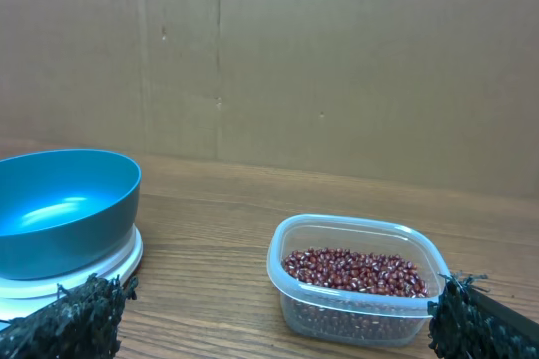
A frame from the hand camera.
Is the white scale @ 2,299 offset to the left relative to the end effector?
1: Yes 2: No
Answer: 1
Starting from the white scale @ 2,299, which way in the image do you go to reach the blue bowl @ 51,199: up or down?
1: up 2: down
Answer: 1
In the camera image, which side of the blue bowl @ 51,199 is the gripper on: left or right?
1: left 2: right
Answer: 2
